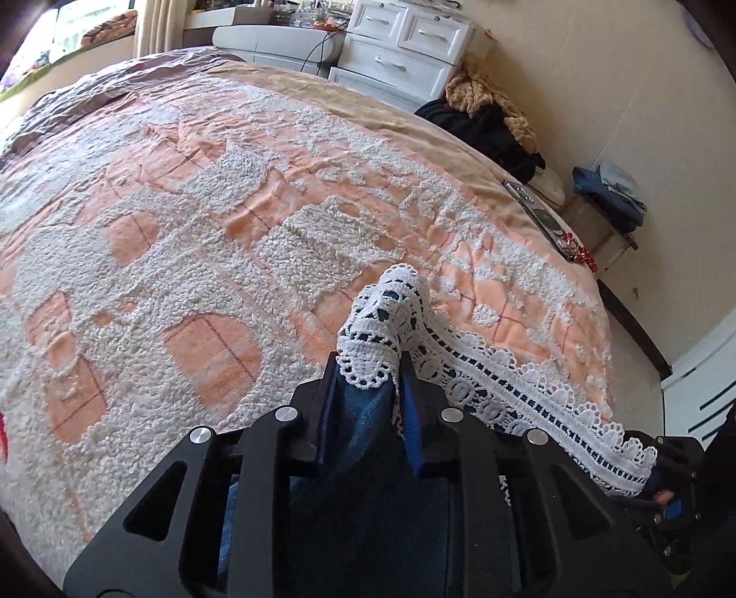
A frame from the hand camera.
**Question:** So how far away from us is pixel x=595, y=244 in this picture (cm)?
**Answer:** 105.5 cm

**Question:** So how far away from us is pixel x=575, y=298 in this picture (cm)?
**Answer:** 22.9 cm

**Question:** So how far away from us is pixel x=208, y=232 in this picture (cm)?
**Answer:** 17.1 cm

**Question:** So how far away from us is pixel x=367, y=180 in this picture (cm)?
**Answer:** 24.9 cm

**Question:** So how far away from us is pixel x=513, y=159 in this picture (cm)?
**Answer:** 76.5 cm

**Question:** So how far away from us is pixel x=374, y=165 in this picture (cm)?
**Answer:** 27.0 cm

